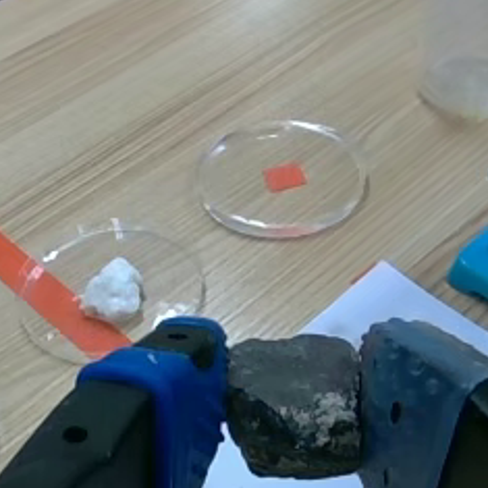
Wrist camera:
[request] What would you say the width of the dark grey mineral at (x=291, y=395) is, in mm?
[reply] ~22mm
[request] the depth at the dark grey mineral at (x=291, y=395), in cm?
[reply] ~13.6cm
